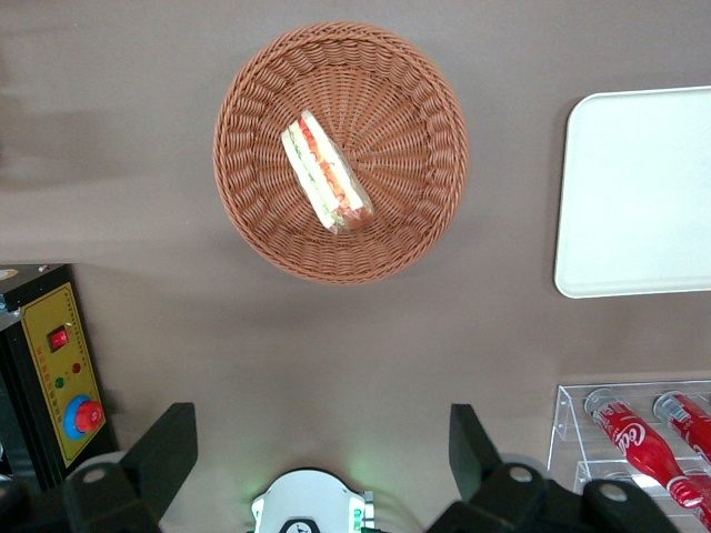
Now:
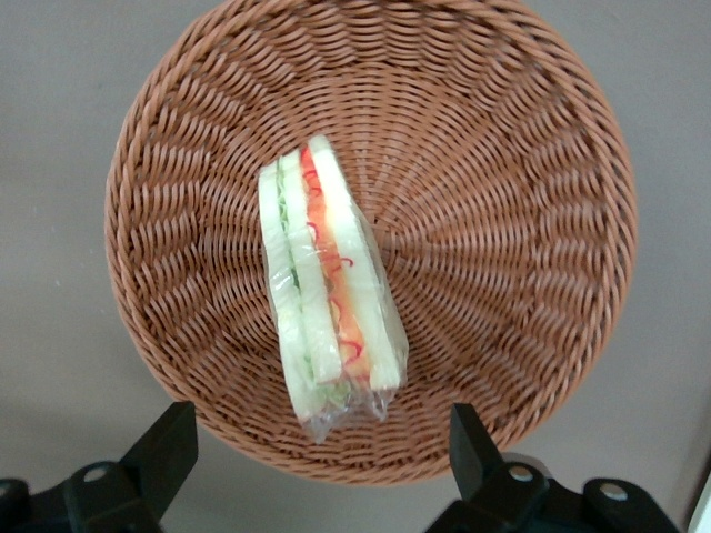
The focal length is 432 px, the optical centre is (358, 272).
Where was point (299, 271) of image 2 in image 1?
[312, 174]
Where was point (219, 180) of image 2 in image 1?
[260, 145]
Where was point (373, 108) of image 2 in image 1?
[328, 89]
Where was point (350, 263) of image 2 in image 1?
[333, 164]
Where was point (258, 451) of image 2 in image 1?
[314, 275]
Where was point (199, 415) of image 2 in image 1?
[279, 264]
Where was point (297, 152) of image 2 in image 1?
[296, 121]
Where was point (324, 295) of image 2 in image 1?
[325, 180]
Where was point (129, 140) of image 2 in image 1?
[219, 134]
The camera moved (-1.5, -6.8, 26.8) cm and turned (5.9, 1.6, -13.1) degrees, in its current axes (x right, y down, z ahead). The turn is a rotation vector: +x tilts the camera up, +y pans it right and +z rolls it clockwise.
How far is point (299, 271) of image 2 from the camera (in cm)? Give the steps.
Match in image 1: (312, 174)
Lens distortion: small
With the camera's turn undone = (312, 174) rotated by (-5.9, -1.6, 13.1) degrees = (319, 210)
Parallax in y = 210 - 271 = -61 px
Pixels from centre = 210 - 272 = -62 px
Depth = (focal length * move down - pixels from centre * move ahead) / parallax = (432 * (-6.8) - (-62) * 26.8) / (-61) = (-2937.6 - (-1661.6)) / (-61) = -1276 / (-61) = 20.9 cm
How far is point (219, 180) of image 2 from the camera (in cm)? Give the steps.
Match in image 1: (260, 145)
Lens distortion: small
With the camera's turn undone = (260, 145) rotated by (-5.9, -1.6, 13.1) degrees = (276, 171)
Parallax in x = 276 - 219 = 57 px
Pixels from centre = 276 - 358 = -82 px
Depth = (focal length * move right - pixels from centre * move ahead) / parallax = (432 * (-1.5) - (-82) * 26.8) / 57 = (-648 - (-2197.6)) / 57 = 1549.6 / 57 = 27.2 cm
